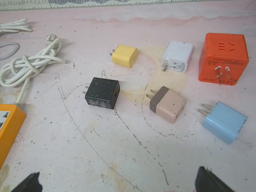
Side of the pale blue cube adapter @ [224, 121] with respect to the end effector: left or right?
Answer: Looks like right.
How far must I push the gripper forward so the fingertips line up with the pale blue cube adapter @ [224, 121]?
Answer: Approximately 12.4 centimeters.
